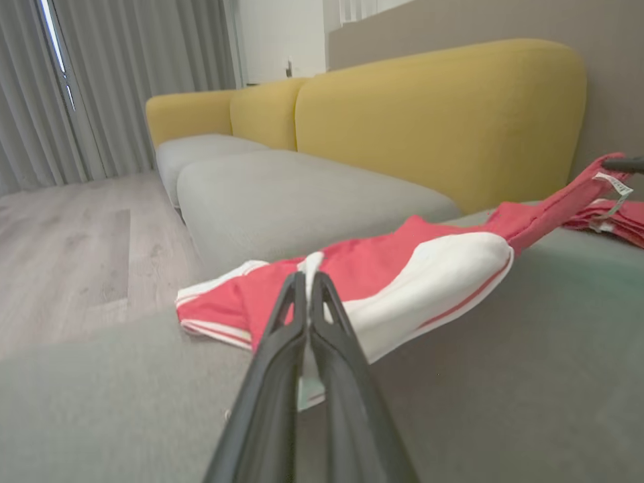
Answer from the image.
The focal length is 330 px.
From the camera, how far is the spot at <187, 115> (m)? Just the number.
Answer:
2.425
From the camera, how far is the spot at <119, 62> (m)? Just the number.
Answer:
2.812
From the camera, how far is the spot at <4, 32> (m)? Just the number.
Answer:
2.374
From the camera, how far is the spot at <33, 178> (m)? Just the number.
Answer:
2.775
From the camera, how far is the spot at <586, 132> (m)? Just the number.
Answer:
0.826
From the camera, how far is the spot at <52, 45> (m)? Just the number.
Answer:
2.563
